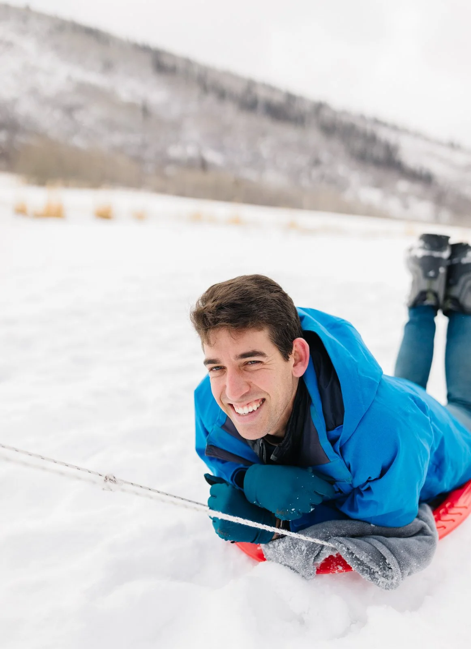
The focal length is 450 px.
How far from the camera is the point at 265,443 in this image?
1377 mm

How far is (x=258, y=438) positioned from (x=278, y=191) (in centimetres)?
1502

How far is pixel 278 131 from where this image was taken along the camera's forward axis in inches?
797

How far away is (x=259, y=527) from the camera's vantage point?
127 cm

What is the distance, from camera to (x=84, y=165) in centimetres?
1387

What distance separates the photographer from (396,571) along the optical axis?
1.20 meters

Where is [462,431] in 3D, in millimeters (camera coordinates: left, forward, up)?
(-817, 1606, -384)

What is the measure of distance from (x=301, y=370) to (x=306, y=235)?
311 inches

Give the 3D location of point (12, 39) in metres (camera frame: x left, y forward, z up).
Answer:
(8.04, 16.12, 10.27)

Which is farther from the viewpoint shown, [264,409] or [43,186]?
[43,186]

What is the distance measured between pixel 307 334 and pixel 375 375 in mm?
226

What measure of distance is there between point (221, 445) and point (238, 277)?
21.3 inches

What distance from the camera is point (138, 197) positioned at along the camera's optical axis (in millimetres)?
10828

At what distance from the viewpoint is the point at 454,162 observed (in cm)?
1736

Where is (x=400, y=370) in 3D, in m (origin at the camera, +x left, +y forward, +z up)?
(-0.79, 2.13, -0.22)

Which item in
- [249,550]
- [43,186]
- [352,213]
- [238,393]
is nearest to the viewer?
[238,393]

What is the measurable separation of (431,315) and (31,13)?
20665 millimetres

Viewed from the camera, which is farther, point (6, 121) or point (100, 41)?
point (100, 41)

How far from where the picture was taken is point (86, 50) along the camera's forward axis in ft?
60.2

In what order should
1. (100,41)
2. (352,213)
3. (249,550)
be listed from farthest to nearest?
1. (100,41)
2. (352,213)
3. (249,550)

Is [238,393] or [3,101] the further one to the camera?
[3,101]

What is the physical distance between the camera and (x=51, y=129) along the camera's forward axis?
52.1 feet

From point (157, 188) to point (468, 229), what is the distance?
9.06m
